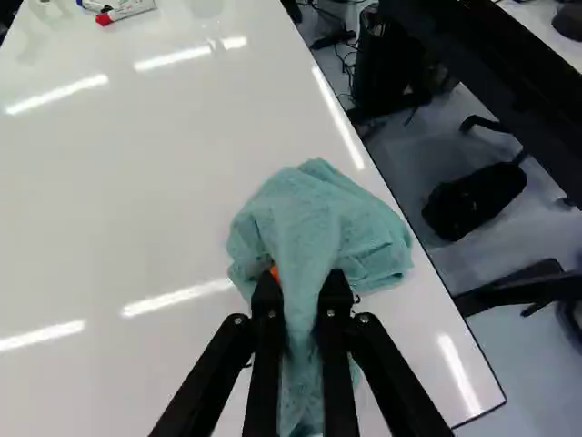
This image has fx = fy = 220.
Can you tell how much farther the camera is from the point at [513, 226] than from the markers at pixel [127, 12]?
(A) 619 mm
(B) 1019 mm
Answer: (A) 619 mm
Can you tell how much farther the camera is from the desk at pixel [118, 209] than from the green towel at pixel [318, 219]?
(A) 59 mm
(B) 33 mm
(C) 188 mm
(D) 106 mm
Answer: (D) 106 mm
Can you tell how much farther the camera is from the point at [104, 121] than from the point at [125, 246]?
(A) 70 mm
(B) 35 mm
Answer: (A) 70 mm
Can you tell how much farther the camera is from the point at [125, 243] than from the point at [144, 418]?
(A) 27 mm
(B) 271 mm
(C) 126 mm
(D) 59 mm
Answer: (D) 59 mm
